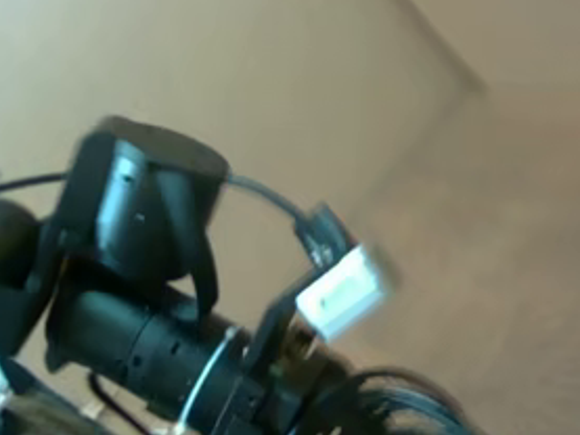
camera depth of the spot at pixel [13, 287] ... 316 millimetres
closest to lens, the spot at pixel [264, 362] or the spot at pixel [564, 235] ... The spot at pixel [264, 362]
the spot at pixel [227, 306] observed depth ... 1040 millimetres
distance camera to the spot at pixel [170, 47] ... 940 millimetres
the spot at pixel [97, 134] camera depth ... 307 millimetres
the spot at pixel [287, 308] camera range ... 302 millimetres
